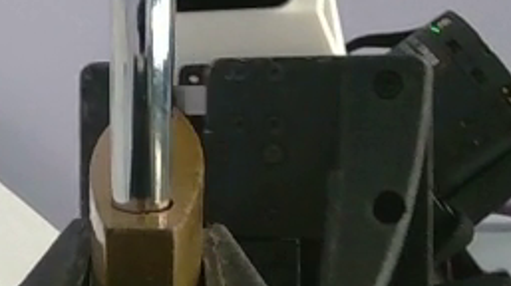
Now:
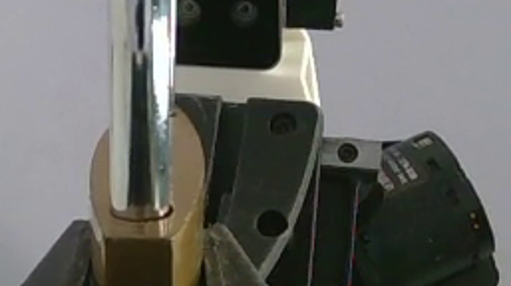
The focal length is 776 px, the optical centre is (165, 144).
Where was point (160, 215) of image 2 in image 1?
moved
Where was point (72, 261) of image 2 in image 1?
on the gripper
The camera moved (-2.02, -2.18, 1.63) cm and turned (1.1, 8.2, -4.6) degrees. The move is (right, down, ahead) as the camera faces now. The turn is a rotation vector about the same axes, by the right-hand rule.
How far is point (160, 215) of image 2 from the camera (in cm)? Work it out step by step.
In image 1: it moved, so can't triangulate
Estimated depth ≈ 9.8 cm
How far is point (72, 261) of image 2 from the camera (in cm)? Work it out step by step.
In image 1: it moves with the camera, so can't triangulate
Estimated depth ≈ 11.9 cm
